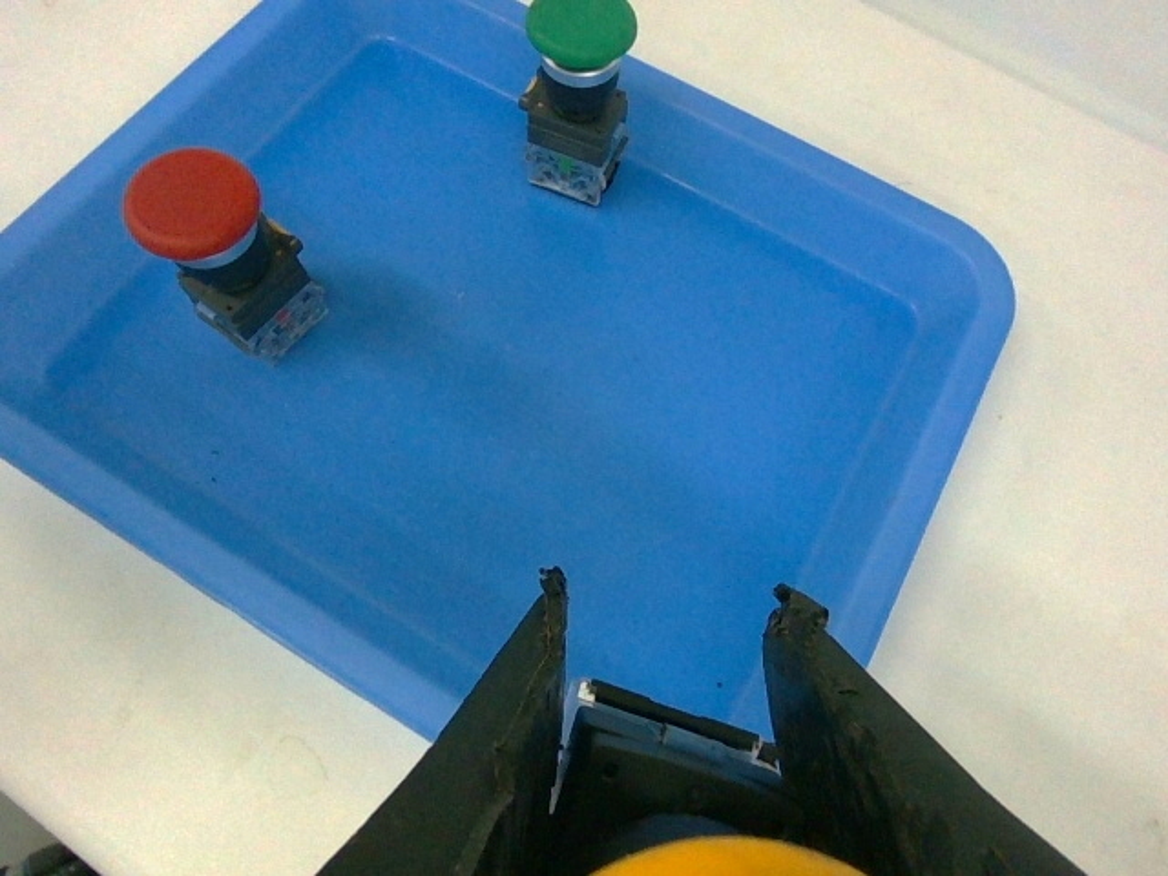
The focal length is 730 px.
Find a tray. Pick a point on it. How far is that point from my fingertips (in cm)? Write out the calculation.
Where the fingertips would meet: pixel (660, 619), depth ≈ 10.1 cm
Tray: pixel (949, 294), depth ≈ 28.3 cm
Forward = object depth − fingertip depth = 28.3 − 10.1 = 18.2 cm
Right of the fingertips ≈ 13.0 cm
Down from the fingertips ≈ -8.5 cm
Total distance = √(forward² + right² + down²) = √(18.2² + 13.0² + (-8.5)²) = 23.9 cm
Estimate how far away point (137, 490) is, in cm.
22.7
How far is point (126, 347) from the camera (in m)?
0.272
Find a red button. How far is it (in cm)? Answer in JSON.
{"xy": [192, 205], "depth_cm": 21.1}
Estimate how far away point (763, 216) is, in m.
0.306
